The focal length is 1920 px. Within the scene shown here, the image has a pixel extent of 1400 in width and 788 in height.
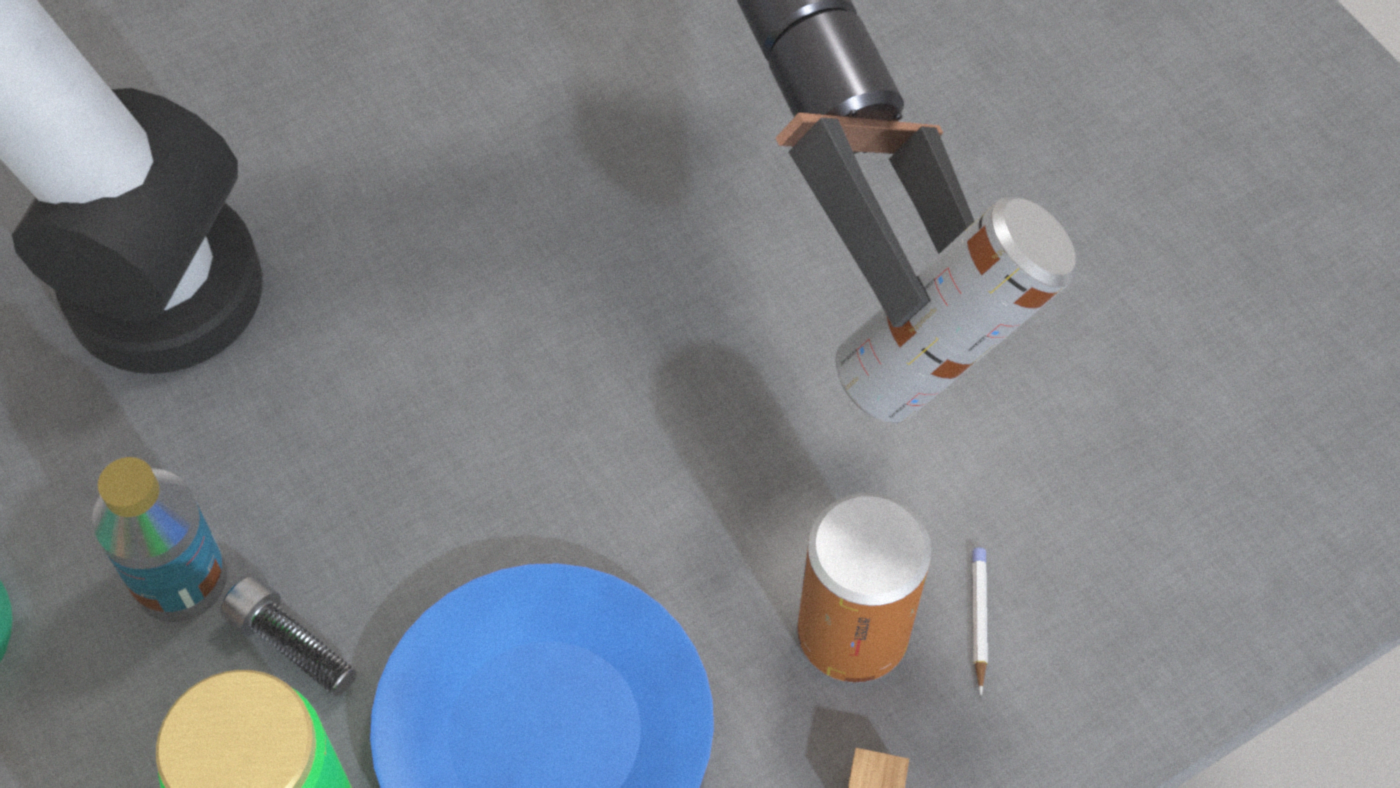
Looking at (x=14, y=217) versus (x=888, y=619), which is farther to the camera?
(x=14, y=217)

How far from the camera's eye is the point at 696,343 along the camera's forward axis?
4.034 feet

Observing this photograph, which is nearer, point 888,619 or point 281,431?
point 888,619

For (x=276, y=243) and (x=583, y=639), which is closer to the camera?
(x=583, y=639)

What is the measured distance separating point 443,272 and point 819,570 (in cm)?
37.2

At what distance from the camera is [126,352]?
1189 mm

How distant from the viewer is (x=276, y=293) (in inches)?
49.06

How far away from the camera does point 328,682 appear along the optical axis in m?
1.092

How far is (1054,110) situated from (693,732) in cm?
52.0

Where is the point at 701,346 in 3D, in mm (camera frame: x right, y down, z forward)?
(1, -30, 1229)

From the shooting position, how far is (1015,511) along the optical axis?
1172 millimetres

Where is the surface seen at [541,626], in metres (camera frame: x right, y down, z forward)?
(-0.093, 0.136, 1.125)

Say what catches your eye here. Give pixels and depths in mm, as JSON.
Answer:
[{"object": "pencil", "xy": [979, 614], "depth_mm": 1130}]

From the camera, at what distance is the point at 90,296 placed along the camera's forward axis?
3.811ft

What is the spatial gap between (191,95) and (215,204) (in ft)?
0.629

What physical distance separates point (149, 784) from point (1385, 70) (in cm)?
94.6

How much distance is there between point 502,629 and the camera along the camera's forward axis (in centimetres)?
112.2

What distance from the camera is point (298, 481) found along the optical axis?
46.41 inches
